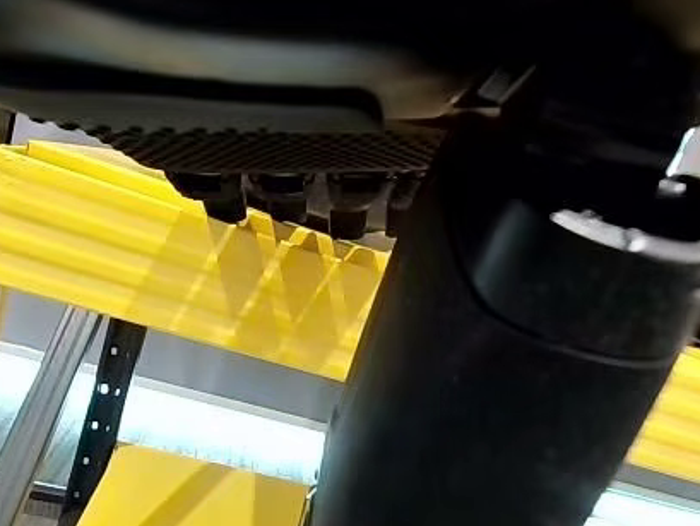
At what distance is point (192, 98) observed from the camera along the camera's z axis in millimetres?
61

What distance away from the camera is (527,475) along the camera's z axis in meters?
0.062

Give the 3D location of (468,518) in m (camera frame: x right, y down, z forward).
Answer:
(0.015, 0.032, 0.065)

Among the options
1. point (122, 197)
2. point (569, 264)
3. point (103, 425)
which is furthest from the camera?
point (103, 425)

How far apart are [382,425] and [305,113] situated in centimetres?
4.2

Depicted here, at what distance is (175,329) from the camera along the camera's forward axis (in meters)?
0.206

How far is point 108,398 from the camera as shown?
702 mm

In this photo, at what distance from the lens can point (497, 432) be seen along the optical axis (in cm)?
6.3

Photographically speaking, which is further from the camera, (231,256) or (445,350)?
(231,256)

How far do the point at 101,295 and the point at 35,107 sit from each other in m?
0.154

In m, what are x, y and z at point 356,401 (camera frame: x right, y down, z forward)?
(0.001, 0.021, 0.077)

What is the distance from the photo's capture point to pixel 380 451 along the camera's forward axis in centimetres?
7.1

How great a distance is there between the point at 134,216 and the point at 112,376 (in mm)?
587

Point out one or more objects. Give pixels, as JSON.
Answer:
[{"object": "yellow shelf beam", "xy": [100, 256]}]

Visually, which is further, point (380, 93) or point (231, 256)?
point (231, 256)

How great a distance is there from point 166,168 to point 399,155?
37 millimetres

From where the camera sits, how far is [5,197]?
18.9 cm

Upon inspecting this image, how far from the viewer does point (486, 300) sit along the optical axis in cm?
6.1
